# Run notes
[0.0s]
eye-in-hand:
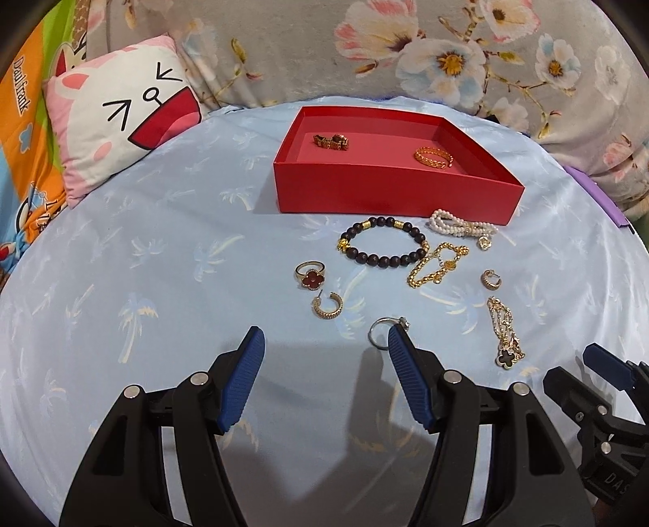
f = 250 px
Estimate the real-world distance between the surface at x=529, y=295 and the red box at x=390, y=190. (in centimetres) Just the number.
15.1

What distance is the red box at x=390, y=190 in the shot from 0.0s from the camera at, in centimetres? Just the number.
19.9

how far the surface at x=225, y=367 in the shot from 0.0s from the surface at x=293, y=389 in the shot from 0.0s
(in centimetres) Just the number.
4.9

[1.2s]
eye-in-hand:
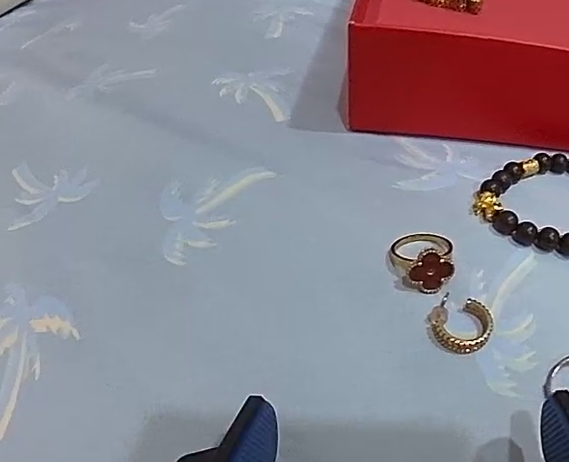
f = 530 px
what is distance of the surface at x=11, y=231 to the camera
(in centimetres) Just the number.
19.9

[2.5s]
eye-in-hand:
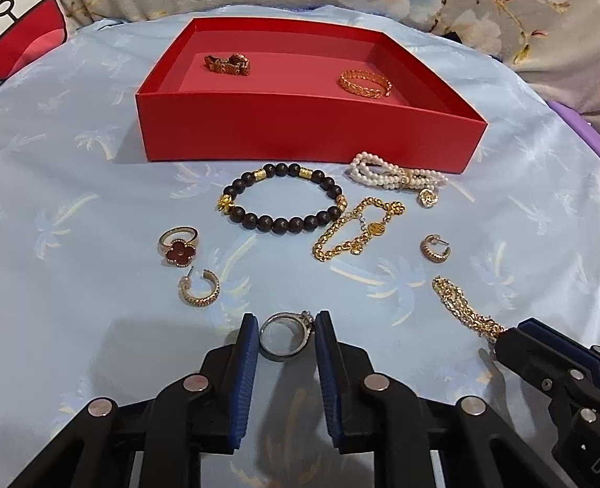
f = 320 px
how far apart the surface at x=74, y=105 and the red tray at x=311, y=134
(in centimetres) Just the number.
23.9

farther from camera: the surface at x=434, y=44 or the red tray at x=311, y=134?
surface at x=434, y=44

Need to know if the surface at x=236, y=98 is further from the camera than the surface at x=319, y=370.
Yes.

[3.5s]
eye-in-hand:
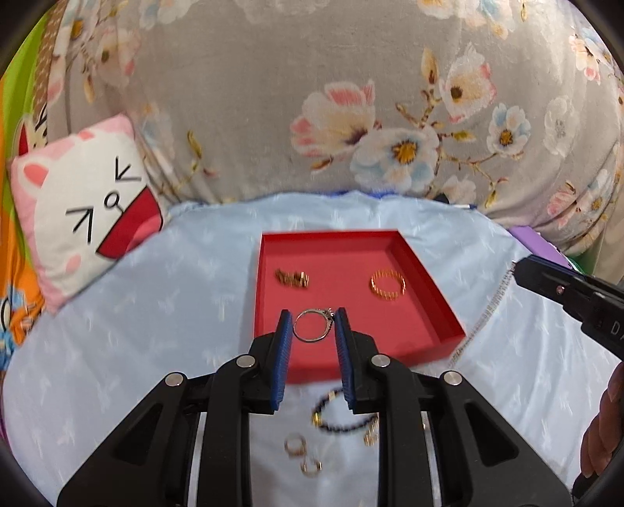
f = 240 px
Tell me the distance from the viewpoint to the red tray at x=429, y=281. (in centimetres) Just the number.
31.5

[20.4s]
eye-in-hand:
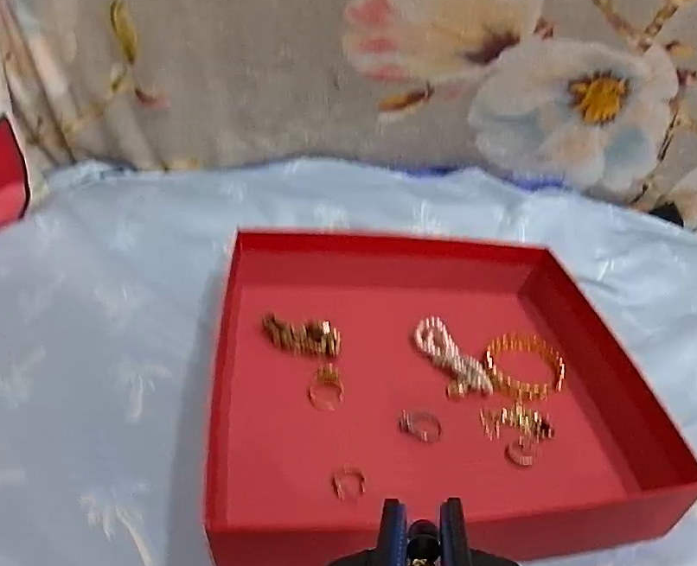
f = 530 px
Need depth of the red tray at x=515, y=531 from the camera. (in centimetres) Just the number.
19.9

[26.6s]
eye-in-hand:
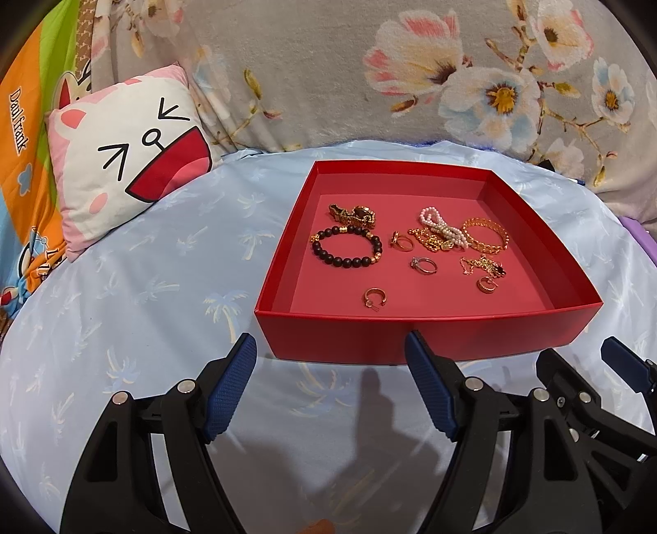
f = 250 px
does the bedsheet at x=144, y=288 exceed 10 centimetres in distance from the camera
Yes.

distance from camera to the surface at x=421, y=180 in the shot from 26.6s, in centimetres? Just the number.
29.7

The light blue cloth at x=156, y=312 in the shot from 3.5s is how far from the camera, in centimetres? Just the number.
29.7

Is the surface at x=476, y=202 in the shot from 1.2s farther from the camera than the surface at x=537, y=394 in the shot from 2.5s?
Yes.

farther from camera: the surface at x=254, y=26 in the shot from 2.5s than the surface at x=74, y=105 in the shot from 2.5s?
Yes.

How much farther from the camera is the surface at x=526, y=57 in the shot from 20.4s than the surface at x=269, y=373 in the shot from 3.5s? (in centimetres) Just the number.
40.0

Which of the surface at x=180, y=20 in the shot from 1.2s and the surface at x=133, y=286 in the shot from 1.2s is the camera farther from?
surface at x=180, y=20 in the shot from 1.2s

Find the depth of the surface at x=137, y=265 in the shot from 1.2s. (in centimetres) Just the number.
17.9

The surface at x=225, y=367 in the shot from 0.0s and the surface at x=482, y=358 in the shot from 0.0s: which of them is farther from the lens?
surface at x=482, y=358 in the shot from 0.0s

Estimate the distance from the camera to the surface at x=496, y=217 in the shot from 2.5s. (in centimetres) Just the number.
20.7

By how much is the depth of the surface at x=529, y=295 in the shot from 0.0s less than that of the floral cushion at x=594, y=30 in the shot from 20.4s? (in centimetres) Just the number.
28.4

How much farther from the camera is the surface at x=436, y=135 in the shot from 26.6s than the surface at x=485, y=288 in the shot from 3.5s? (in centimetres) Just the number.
5.6

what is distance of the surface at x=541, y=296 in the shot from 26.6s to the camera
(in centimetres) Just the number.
17.1

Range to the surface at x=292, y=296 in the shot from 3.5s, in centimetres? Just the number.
34.4

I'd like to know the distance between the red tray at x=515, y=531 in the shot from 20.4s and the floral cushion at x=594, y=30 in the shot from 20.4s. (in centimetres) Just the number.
46.0

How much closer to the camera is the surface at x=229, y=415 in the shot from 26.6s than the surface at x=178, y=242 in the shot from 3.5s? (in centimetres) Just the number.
34.1

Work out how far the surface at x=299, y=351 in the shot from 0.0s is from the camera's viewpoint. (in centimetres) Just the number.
13.3

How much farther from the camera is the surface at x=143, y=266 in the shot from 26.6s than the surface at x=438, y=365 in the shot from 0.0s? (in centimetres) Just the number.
15.6

